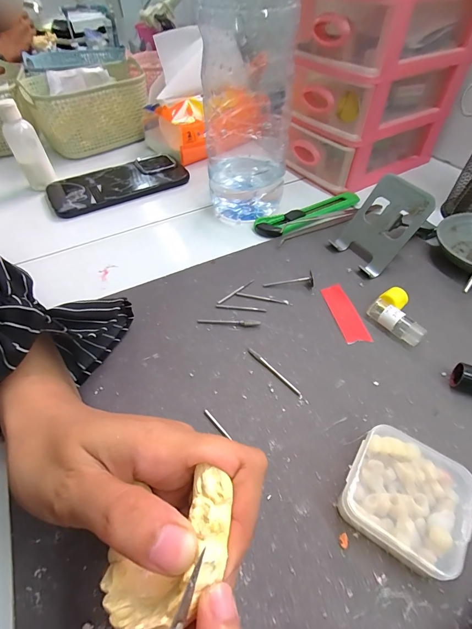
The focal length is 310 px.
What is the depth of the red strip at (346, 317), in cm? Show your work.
Edge pixels: (329, 286), (360, 341)
Actual size across the line of sight ≈ 5.3 cm
Size in the image = √((360 − 329)² + (341 − 286)²) = 63 px
Distance = focal length × actual size / size in the image = 310 × 5.3 / 63 = 26.1 cm
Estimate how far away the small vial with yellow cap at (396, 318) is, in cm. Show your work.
Edge pixels: (377, 298), (425, 335)
Actual size across the line of sight ≈ 4.8 cm
Size in the image = √((425 − 377)² + (335 − 298)²) = 61 px
Distance = focal length × actual size / size in the image = 310 × 4.8 / 61 = 24.4 cm
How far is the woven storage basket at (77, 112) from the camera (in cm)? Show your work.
Edge pixels: (23, 102), (146, 84)
Actual size across the line of sight ≈ 18.9 cm
Size in the image = √((146 − 23)² + (102 − 84)²) = 124 px
Distance = focal length × actual size / size in the image = 310 × 18.9 / 124 = 47.2 cm
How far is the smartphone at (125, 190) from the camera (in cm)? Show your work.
Edge pixels: (49, 203), (184, 167)
Actual size across the line of sight ≈ 18.5 cm
Size in the image = √((184 − 49)² + (203 − 167)²) = 140 px
Distance = focal length × actual size / size in the image = 310 × 18.5 / 140 = 41.0 cm
